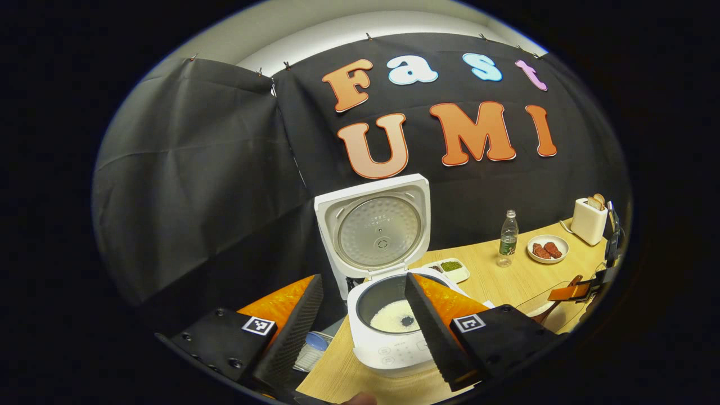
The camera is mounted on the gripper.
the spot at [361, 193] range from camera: 33.8 centimeters
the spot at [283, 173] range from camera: 83.6 centimeters
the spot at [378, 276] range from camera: 42.0 centimeters
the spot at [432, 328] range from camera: 7.0 centimeters
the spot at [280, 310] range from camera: 8.1 centimeters
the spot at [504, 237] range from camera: 43.1 centimeters
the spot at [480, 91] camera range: 49.7 centimeters
